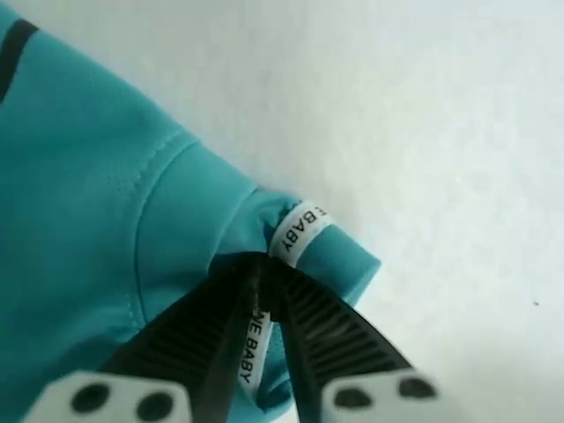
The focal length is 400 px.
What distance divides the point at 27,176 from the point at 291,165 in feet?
0.230

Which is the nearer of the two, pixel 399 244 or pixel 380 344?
pixel 380 344

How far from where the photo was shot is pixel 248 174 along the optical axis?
11.6cm

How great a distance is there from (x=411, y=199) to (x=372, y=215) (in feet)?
0.042

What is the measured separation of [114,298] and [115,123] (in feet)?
0.158

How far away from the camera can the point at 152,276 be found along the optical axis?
0.367ft

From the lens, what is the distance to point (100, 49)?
0.341 ft

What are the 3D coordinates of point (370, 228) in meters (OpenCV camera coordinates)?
(0.025, 0.005, 0.124)

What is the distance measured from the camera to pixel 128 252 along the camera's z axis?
0.109 meters

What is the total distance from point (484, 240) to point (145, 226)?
0.104 metres

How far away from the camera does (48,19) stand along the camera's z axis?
0.101 meters

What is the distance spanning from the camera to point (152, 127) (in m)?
0.106

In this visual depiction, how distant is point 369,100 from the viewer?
4.50 inches

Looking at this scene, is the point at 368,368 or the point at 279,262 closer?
the point at 368,368

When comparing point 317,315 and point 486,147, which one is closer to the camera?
point 317,315

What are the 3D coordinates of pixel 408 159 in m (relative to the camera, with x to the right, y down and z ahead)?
(0.035, -0.016, 0.120)

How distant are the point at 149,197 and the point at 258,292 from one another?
0.040 meters

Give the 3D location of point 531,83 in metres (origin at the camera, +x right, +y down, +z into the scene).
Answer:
(0.072, -0.038, 0.118)

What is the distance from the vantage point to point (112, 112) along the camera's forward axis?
104mm

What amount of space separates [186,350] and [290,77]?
7.5 centimetres

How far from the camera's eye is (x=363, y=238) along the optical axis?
124mm
